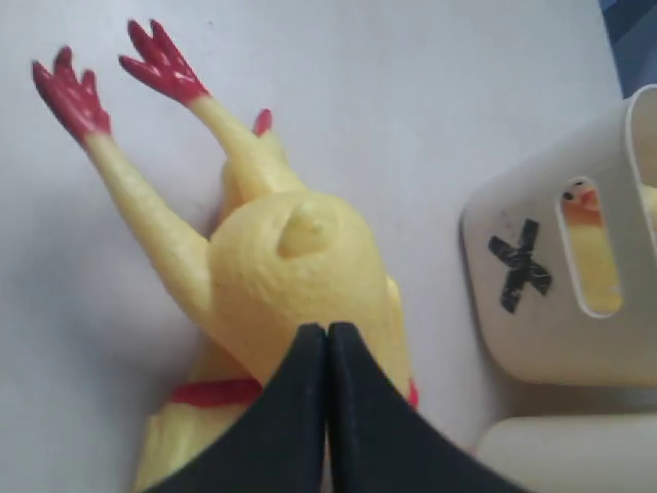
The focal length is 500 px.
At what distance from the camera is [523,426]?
0.33 m

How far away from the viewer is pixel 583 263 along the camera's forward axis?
0.36 m

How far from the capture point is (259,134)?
0.899ft

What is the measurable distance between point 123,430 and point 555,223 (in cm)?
26.6

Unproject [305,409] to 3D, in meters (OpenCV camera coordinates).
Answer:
(-0.003, 0.029, 0.080)

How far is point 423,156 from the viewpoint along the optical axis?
40.2 cm

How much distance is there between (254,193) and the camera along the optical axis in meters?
0.23

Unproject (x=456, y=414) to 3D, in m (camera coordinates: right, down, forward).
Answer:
(0.088, 0.128, 0.347)

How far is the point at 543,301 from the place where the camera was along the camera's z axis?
1.048ft

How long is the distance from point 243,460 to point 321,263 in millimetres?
128

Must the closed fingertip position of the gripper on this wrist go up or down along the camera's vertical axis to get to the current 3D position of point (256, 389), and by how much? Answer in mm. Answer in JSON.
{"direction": "down", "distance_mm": 43}

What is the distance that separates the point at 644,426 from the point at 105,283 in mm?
284

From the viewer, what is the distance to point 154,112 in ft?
1.01

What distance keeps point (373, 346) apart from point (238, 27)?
0.25m

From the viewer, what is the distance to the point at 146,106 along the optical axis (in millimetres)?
307

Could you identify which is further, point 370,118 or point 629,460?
point 370,118

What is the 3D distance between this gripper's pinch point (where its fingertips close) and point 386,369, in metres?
0.11

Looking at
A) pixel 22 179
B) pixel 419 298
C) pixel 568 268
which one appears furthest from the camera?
pixel 419 298

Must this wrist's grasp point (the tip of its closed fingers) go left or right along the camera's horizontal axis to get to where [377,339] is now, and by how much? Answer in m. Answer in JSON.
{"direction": "right", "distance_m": 0.022}

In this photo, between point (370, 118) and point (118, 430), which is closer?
point (118, 430)

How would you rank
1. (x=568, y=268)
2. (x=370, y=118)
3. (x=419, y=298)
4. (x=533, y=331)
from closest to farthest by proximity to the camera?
(x=568, y=268), (x=533, y=331), (x=419, y=298), (x=370, y=118)

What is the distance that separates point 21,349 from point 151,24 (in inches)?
6.49

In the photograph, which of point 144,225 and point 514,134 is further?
point 514,134

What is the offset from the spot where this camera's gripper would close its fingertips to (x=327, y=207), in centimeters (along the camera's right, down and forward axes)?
(0.1, -3.9, 8.1)

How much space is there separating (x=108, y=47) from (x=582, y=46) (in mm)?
490

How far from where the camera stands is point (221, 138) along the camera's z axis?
0.25 m

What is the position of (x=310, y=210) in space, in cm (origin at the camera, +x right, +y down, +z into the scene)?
(-0.6, -0.6, 19.3)
